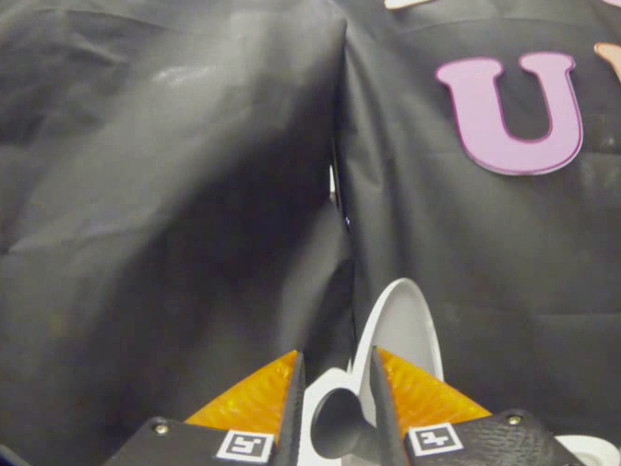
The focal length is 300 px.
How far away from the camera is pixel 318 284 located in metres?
0.511

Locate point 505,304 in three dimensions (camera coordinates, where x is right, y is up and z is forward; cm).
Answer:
(38.9, -16.6, 50.1)

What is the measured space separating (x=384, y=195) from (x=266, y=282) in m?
0.335

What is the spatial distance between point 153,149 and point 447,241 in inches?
21.85

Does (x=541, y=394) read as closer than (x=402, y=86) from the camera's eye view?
Yes

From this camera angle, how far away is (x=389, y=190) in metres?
0.623

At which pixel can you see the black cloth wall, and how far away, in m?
(123, 199), 0.286 m

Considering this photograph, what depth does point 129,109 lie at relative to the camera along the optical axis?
30.6cm

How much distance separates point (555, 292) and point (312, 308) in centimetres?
47.6

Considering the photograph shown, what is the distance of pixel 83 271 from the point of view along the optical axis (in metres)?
0.245

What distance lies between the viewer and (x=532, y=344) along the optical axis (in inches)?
17.91

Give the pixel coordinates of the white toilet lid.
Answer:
[402, 327]

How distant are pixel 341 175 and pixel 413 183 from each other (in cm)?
15.9

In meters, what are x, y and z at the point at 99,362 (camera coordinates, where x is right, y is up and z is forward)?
(-0.231, -0.155, 0.236)

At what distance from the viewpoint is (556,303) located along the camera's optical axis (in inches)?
17.05

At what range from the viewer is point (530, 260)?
475mm

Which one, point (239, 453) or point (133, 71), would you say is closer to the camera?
point (239, 453)

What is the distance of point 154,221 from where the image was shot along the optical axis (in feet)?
1.010

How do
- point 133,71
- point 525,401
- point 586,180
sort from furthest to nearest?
point 525,401, point 586,180, point 133,71
